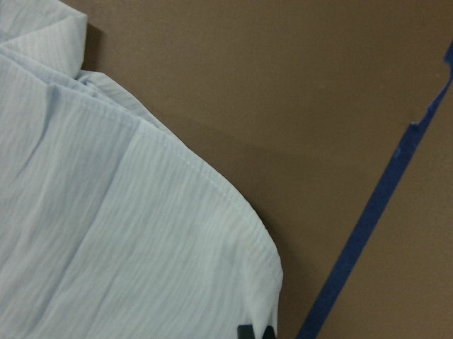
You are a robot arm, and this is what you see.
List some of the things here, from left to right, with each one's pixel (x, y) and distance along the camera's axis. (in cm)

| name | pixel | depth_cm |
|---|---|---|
| light blue cloth | [111, 227] | 19.7 |
| blue tape strip | [408, 145] | 18.3 |

